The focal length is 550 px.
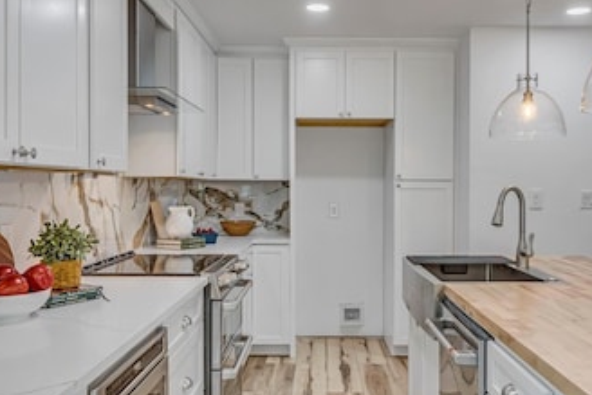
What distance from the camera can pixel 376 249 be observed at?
15.6 feet

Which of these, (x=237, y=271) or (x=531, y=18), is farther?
(x=531, y=18)

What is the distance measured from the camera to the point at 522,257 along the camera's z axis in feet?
8.82

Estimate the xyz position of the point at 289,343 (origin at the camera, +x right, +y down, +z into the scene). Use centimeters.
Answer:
(-4, 111, 421)

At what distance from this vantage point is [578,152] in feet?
12.7

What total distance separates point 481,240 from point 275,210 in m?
1.72

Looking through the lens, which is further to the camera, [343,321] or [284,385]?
[343,321]

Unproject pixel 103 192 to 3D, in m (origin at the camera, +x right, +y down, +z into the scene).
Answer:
(-1.02, -0.03, 3.01)

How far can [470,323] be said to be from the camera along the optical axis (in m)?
1.84

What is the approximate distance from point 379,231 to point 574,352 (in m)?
3.51

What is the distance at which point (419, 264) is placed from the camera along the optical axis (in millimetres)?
2853

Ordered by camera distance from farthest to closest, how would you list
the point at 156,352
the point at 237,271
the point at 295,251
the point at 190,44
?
the point at 295,251, the point at 190,44, the point at 237,271, the point at 156,352

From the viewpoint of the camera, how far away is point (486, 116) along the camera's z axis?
152 inches

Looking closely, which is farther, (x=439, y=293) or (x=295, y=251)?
(x=295, y=251)

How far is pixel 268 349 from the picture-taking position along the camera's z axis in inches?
167

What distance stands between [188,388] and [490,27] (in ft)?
10.2

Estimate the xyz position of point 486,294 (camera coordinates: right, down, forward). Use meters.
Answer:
(0.68, 0.35, 1.95)

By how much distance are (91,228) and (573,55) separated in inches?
132

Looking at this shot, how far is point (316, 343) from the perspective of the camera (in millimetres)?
4633

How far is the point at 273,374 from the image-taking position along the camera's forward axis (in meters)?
3.87

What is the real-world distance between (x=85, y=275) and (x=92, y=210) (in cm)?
45

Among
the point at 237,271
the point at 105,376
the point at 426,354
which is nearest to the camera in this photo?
the point at 105,376

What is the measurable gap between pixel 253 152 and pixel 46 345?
10.4ft
